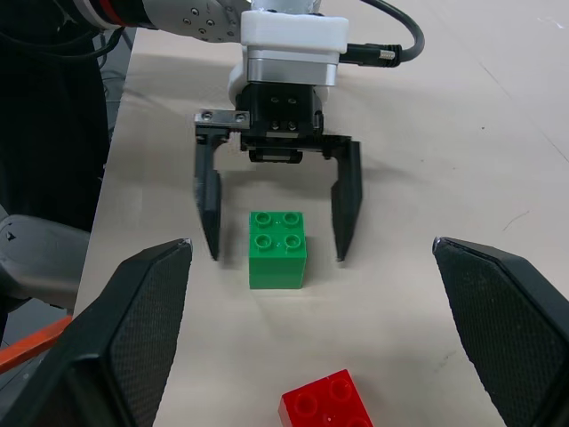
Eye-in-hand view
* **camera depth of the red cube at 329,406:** 0.140 m
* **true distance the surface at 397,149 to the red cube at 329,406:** 0.212 m
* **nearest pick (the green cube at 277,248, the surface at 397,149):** The green cube at 277,248
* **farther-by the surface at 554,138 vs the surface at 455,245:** 0.229 m
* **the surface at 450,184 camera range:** 0.269 m
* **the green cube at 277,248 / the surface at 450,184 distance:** 0.161 m
